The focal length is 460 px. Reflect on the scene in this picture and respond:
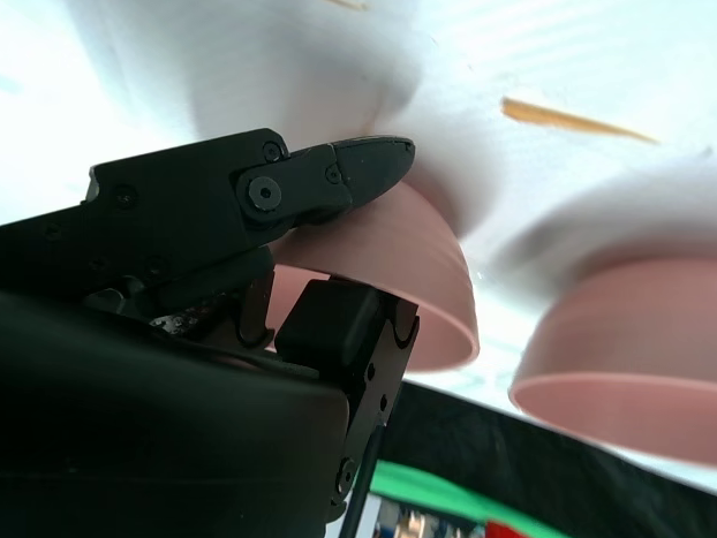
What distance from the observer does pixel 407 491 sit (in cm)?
67.6

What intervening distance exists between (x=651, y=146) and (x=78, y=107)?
0.702 ft

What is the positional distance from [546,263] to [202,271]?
0.160m

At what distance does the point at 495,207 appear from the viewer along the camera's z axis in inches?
6.81

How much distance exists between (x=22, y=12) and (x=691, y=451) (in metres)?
0.309

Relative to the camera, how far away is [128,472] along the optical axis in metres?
0.056

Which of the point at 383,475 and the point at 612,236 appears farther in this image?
the point at 383,475

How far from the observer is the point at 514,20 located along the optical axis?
0.105 meters

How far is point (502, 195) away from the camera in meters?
0.165

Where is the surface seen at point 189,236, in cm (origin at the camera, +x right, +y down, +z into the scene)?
(-3.0, -0.6, 8.1)

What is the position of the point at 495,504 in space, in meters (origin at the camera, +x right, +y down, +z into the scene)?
(0.195, 0.336, 0.640)

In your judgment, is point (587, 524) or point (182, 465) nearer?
point (182, 465)

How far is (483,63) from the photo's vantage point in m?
0.118

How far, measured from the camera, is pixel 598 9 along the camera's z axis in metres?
0.097

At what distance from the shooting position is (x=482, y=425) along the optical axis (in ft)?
2.121

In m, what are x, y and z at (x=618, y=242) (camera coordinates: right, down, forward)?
(0.098, -0.010, 0.170)

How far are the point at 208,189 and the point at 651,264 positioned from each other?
0.149 m

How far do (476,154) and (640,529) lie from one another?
810mm

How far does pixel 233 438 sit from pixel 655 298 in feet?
0.436

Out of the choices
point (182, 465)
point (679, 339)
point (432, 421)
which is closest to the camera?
point (182, 465)

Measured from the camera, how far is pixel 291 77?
142mm

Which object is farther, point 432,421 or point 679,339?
point 432,421

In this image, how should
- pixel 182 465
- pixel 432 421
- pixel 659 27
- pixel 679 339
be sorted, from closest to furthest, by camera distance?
pixel 182 465, pixel 659 27, pixel 679 339, pixel 432 421
